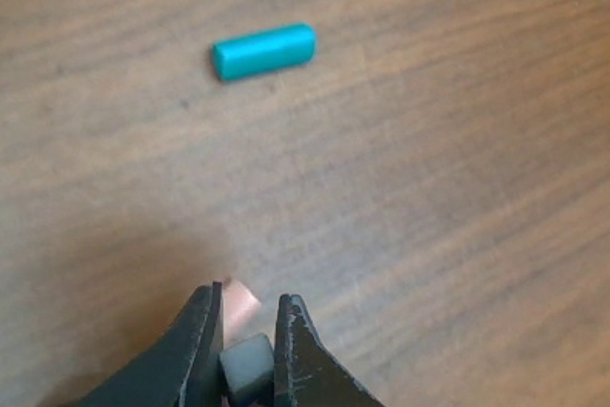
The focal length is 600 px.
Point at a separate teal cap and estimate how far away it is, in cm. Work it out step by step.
Pixel: (270, 50)
Edge pixels: (215, 63), (314, 39)
Span in pixels = sqrt((314 - 215)^2 + (63 - 39)^2) = 102 px
Real span: about 3.1 cm
Distance from the camera = focal length * real span / span in pixels = 600 * 3.1 / 102 = 18.2 cm
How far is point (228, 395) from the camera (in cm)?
12.3
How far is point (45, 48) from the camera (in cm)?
17.3
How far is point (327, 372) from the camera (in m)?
0.09
